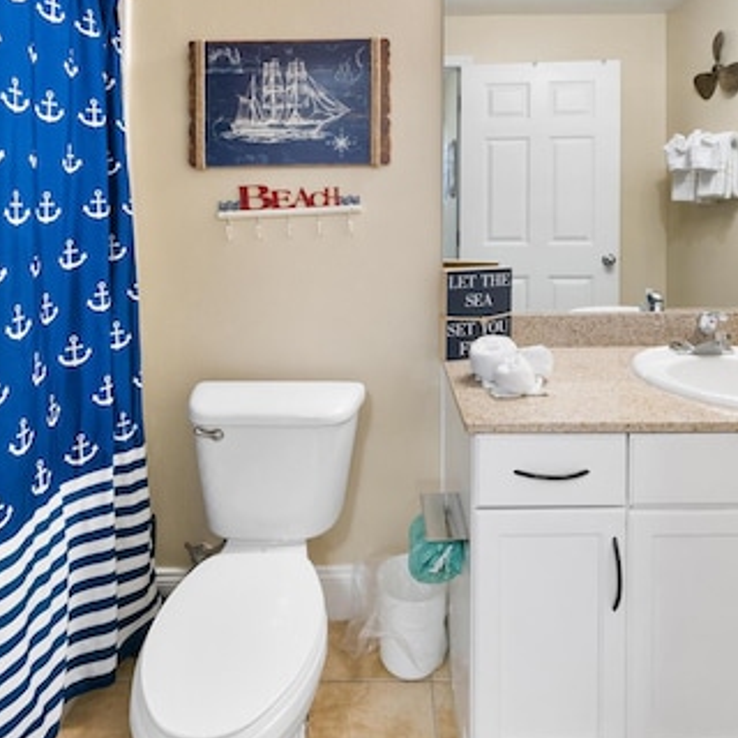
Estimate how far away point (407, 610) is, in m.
1.891
